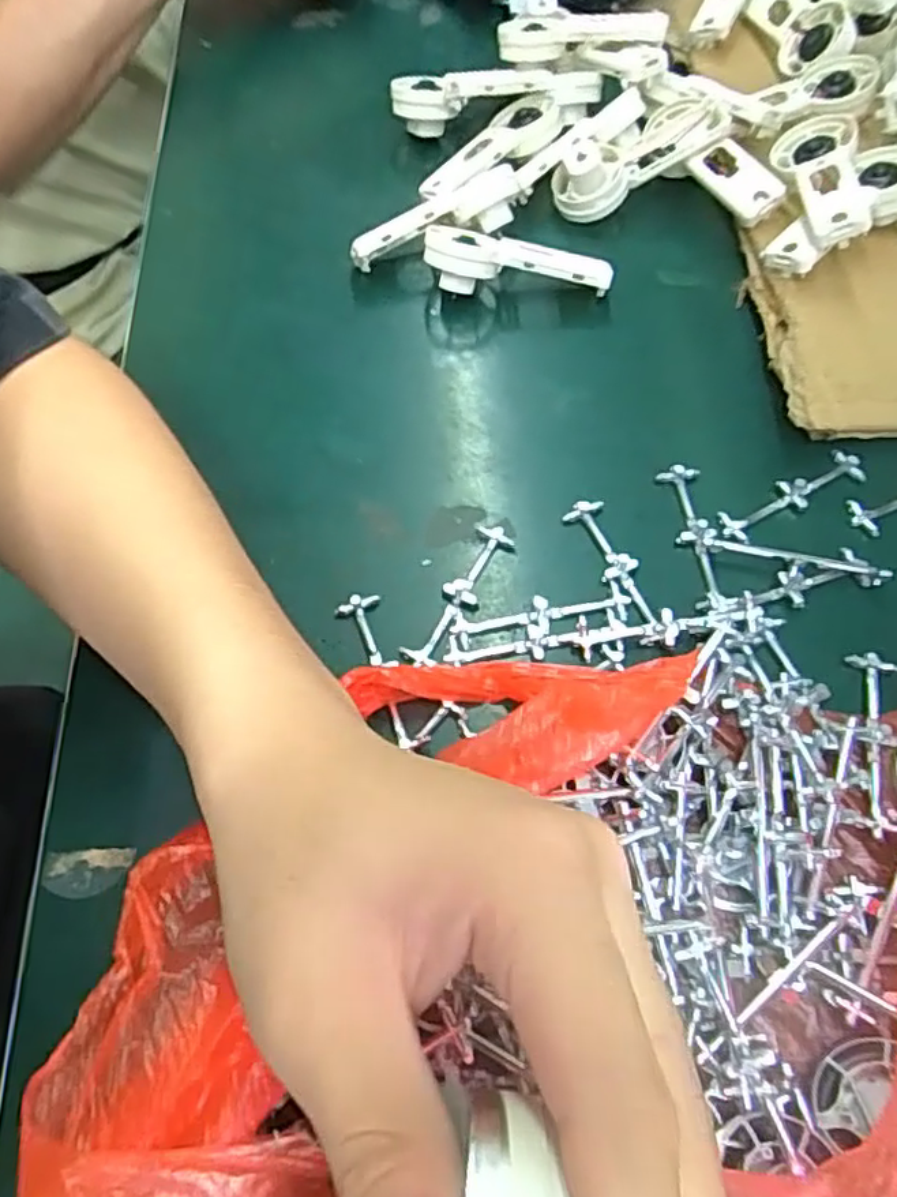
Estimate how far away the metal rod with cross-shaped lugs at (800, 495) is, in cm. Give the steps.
Edges: (720, 531), (860, 461)
Physical size ≈ 6.7 cm
Size in pixels = √((860 - 720)² + (531 - 461)²) = 157 px
Focal length ≈ 790 px
Distance = focal length · physical size / size in pixels = 790 · 6.7 / 157 = 33.7 cm
